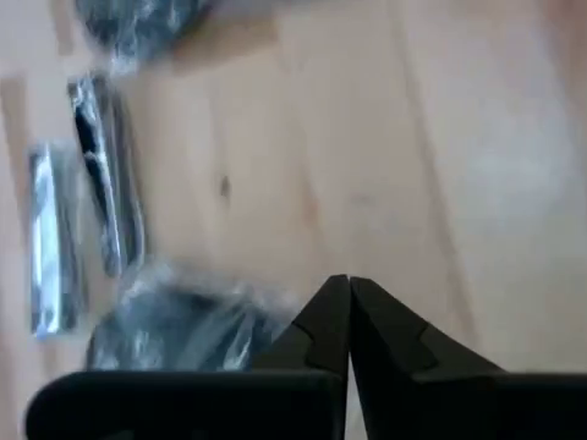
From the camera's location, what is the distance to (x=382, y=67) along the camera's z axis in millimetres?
139

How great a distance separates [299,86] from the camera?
14.7 centimetres

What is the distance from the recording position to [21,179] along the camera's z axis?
18.0 cm

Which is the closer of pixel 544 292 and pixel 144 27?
pixel 544 292

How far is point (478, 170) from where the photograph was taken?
0.422 ft

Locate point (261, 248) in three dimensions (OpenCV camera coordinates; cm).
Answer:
(-1.2, 1.1, 14.8)

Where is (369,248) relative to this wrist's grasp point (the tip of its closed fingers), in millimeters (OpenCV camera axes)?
(11, -9, 29)

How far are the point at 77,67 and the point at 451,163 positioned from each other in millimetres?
158

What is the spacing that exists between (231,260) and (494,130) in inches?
4.05

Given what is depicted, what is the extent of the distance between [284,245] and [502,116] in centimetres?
8.6

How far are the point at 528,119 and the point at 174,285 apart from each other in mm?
140

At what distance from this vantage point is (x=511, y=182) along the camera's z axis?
126 millimetres

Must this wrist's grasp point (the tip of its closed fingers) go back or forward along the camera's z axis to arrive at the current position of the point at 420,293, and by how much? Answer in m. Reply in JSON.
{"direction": "forward", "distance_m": 0.024}

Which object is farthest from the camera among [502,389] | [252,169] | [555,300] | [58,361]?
[58,361]

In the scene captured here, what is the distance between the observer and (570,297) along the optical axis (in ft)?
0.393

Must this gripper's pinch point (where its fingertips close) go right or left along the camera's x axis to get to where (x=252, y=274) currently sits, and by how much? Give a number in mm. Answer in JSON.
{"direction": "left", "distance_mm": 31}

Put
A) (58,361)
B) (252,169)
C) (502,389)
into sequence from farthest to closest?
(58,361) > (252,169) > (502,389)

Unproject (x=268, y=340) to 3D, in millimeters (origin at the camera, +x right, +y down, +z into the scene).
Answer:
(-9, 44, 147)

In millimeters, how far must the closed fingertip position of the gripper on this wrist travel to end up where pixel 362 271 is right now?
31

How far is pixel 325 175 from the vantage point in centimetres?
14.3

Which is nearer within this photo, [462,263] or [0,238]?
[462,263]

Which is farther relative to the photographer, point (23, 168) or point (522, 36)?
point (23, 168)

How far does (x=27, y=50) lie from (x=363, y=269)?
0.575 feet

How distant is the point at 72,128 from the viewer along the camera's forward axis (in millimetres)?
173

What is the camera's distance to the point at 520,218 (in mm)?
125

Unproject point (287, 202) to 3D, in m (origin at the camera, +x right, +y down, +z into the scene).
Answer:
(-0.002, -0.006, 0.146)

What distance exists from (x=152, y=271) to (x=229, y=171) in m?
0.051
